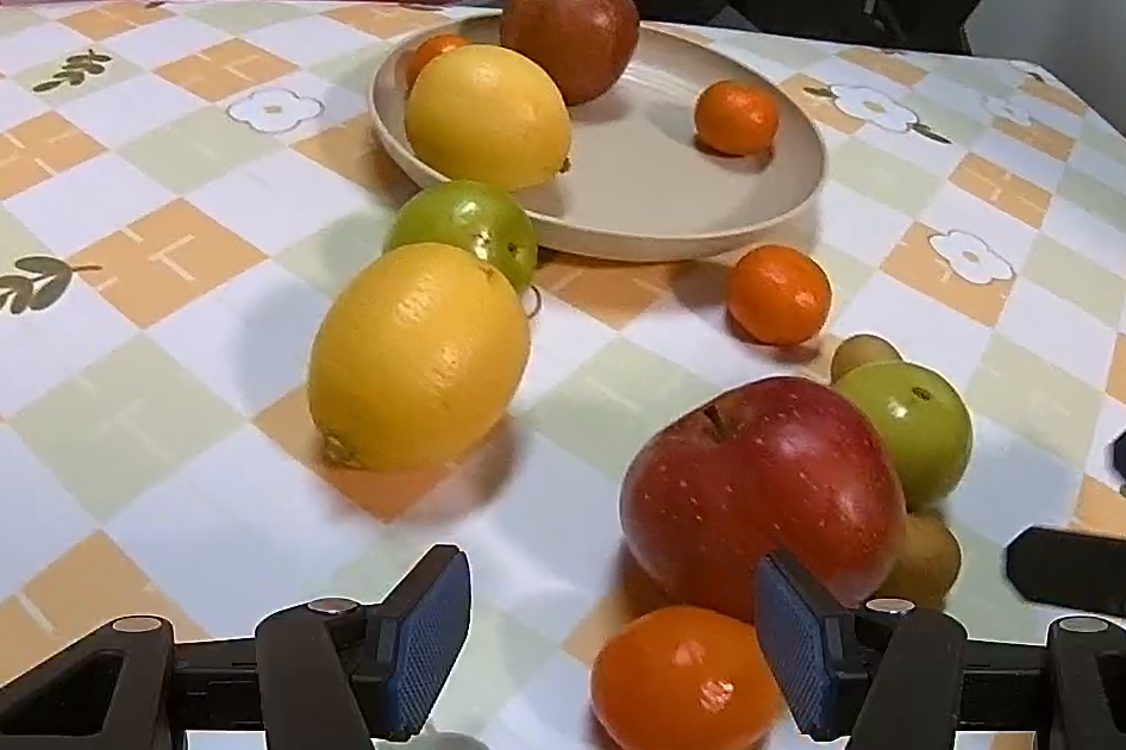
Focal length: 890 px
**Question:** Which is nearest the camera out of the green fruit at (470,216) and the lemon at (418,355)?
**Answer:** Pretty sure it's the lemon.

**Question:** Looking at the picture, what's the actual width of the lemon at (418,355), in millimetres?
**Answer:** 51 mm wide.

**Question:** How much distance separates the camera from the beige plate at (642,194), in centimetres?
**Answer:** 35.9 cm.

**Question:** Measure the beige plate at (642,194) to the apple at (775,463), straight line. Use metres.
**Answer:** Somewhere around 0.194 m.

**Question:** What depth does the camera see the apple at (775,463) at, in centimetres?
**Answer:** Maybe 18.8 cm.

